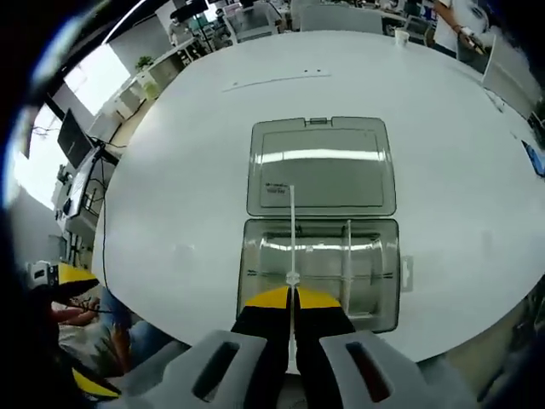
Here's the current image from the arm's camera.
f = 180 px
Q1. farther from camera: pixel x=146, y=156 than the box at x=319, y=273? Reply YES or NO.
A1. YES

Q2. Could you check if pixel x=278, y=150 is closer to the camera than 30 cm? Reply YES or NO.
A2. YES

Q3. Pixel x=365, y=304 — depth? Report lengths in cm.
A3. about 17 cm

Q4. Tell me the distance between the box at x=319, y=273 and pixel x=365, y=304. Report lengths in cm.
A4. about 7 cm

